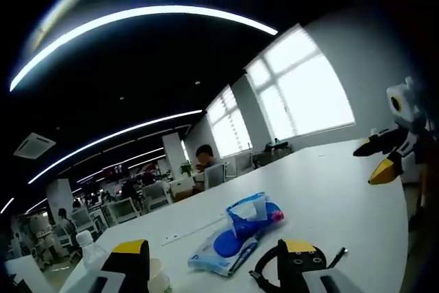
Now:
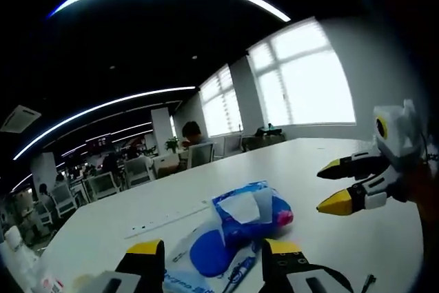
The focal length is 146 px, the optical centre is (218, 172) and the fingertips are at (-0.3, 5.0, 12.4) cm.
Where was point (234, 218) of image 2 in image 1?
[241, 218]
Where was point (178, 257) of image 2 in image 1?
[206, 248]
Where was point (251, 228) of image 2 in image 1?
[255, 224]
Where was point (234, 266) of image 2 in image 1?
[243, 248]
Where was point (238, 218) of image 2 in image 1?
[244, 217]
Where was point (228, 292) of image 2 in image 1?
[239, 263]
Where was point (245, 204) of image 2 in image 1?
[248, 208]
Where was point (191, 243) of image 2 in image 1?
[214, 239]
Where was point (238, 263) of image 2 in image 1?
[245, 247]
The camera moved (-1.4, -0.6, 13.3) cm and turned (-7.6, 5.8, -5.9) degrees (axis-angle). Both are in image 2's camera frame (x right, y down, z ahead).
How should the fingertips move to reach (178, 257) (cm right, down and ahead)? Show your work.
In image 1: (206, 248)
Lens distortion: too large to triangulate
Estimated depth ≈ 20.7 cm
Right of the camera ≈ -6.6 cm
Down from the camera ≈ 14.2 cm
From the fingertips = (right, down, depth) - fingertips = (-6.6, 14.2, 20.7) - (-0.3, 5.0, 12.4) = (-6.3, 9.2, 8.3) cm
Between the fingers? no
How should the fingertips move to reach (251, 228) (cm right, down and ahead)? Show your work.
In image 1: (255, 224)
Lens distortion: small
With the camera's turn undone = (255, 224) rotated by (7.6, -5.8, 5.9) degrees = (234, 205)
Disparity in y = 205 - 228 = -23 px
Pixels from centre = 205 - 172 = 33 px
Depth = (focal length · move down - pixels from centre · move ahead) / disparity = (146 · (-0.6) - 33 · 13.3) / (-23) = (-87.6 - 438.9) / (-23) = -526.5 / (-23) = 22.9 cm
Right of the camera ≈ 5.6 cm
Down from the camera ≈ 9.5 cm
From the fingertips = (right, down, depth) - fingertips = (5.6, 9.5, 22.9) - (-0.3, 5.0, 12.4) = (5.9, 4.5, 10.5) cm
Between the fingers? no
